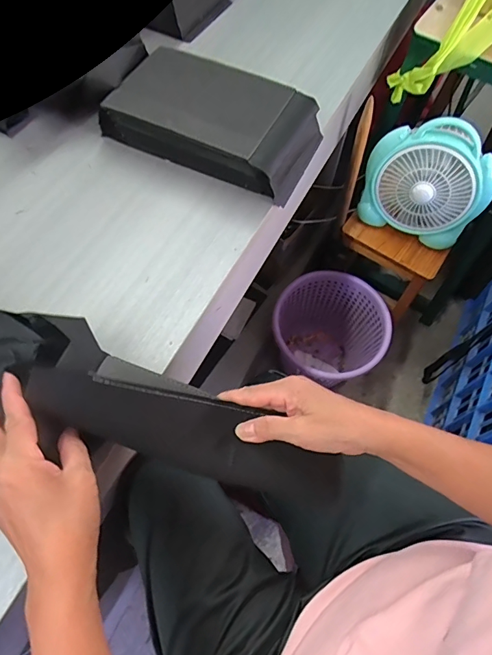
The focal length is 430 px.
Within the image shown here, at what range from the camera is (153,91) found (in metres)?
0.581

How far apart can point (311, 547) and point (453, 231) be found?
698 mm

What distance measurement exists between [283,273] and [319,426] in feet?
2.468

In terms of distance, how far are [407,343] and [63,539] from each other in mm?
1156

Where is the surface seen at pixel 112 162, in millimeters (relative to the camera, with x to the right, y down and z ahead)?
(-191, -237, 617)

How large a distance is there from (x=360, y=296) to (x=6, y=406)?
88.2 cm

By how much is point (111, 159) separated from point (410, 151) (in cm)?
54.8

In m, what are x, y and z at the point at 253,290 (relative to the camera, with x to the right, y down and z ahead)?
(0.019, -0.096, 1.104)

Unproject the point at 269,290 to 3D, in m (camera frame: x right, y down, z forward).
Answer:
(0.060, -0.098, 1.126)

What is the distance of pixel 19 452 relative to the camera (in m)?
0.313

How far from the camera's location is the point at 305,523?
1.795 feet

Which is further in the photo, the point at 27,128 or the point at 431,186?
the point at 431,186

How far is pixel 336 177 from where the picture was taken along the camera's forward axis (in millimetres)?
1049

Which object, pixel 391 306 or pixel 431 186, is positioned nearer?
pixel 431 186

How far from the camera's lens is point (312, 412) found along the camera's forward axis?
0.380 meters

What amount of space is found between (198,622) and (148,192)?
517 millimetres

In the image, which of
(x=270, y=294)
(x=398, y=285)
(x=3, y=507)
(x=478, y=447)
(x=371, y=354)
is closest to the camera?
(x=3, y=507)

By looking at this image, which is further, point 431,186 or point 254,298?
point 254,298

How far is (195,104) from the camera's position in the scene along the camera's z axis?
1.872 feet

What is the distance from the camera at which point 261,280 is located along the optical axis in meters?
1.124

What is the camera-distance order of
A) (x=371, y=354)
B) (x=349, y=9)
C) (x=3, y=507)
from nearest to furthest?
1. (x=3, y=507)
2. (x=349, y=9)
3. (x=371, y=354)

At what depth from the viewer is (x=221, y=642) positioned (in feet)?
1.363

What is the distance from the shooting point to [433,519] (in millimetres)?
480
